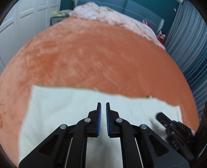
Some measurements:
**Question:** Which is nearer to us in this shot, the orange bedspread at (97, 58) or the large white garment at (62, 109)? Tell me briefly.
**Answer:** Going with the large white garment.

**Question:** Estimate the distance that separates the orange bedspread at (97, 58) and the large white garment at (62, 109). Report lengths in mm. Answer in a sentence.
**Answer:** It's about 250 millimetres.

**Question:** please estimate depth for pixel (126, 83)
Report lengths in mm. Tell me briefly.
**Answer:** 285 millimetres from the camera.

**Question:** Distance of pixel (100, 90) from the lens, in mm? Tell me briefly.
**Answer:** About 242 millimetres from the camera.

